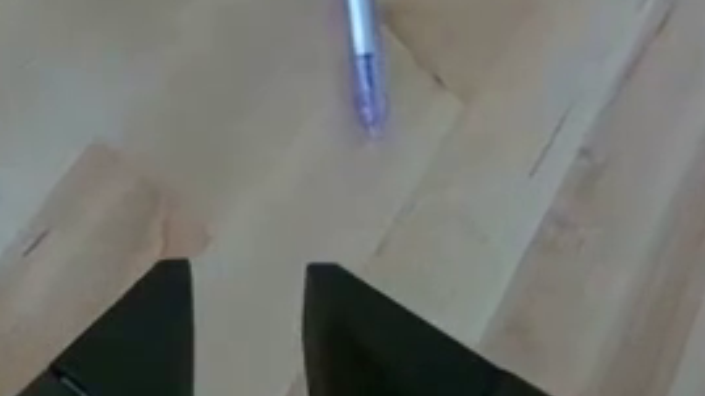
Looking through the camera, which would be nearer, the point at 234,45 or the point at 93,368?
the point at 93,368

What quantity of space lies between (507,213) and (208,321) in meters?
0.11

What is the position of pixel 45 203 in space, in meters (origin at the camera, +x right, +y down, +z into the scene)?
(-0.079, 0.002, 0.209)

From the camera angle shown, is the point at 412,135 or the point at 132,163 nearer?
the point at 132,163

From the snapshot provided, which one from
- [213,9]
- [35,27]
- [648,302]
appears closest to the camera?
[35,27]

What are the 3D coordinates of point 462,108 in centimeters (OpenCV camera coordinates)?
(3.4, -3.0, 29.1)

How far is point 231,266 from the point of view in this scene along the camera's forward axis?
23.7 centimetres

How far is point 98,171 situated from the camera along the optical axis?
0.22 m

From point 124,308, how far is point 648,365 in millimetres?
268

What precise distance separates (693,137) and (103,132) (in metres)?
0.23

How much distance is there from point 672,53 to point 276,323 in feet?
0.66

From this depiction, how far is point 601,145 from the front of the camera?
1.063 ft

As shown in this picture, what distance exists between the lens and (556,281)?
0.30 metres

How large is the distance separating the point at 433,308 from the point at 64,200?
0.394 feet

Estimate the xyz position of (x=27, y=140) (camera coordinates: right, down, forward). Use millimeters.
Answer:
(-84, -15, 208)

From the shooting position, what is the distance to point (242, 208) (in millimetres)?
241

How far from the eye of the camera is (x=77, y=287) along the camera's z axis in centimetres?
21.1

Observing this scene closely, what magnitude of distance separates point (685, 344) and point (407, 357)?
27.8 cm

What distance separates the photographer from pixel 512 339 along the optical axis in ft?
0.95

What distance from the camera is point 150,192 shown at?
225 mm

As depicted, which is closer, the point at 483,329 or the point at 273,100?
the point at 273,100

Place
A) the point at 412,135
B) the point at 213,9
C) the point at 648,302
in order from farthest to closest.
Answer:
1. the point at 648,302
2. the point at 412,135
3. the point at 213,9

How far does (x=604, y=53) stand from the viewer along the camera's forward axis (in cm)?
33.1
